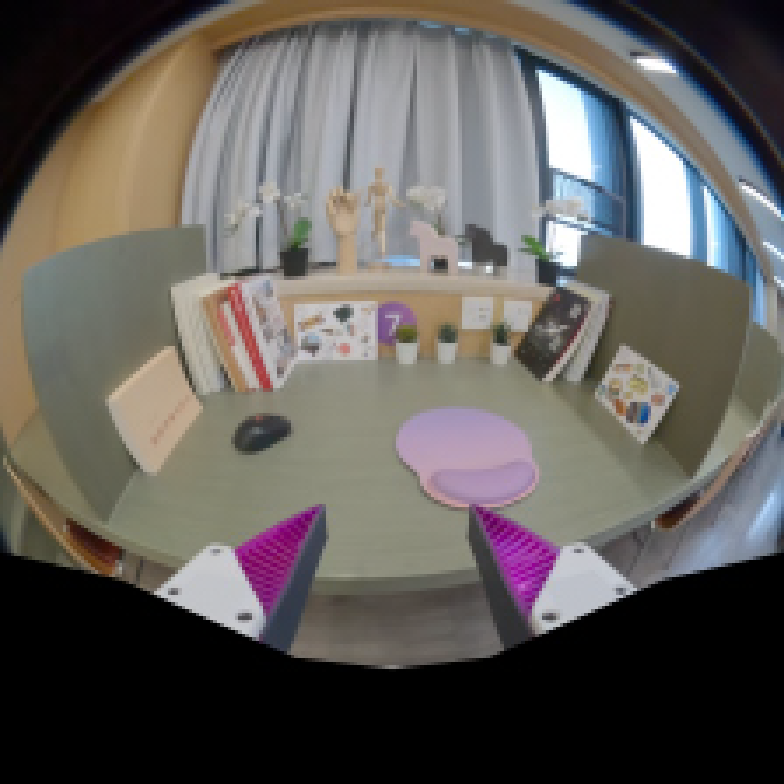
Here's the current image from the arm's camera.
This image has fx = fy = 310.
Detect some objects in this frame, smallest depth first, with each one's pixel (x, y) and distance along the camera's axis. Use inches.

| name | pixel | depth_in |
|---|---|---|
| book | [152, 414] | 16.5 |
| purple mouse pad | [460, 456] | 18.3 |
| black computer mouse | [257, 432] | 18.3 |
| book | [635, 390] | 20.3 |
| book | [239, 306] | 21.8 |
| book | [218, 334] | 22.5 |
| book | [274, 344] | 25.9 |
| book | [579, 362] | 26.7 |
| wooden hand model | [344, 208] | 26.9 |
| book | [551, 341] | 27.7 |
| white orchid plant | [295, 232] | 28.9 |
| small potted plant | [407, 344] | 29.4 |
| white orchid plant | [432, 201] | 29.8 |
| small potted plant | [446, 334] | 29.9 |
| wooden mannequin figure | [379, 194] | 29.9 |
| small potted plant | [498, 334] | 30.0 |
| pink horse figurine | [432, 246] | 30.2 |
| book | [344, 330] | 30.3 |
| black horse figurine | [484, 250] | 30.5 |

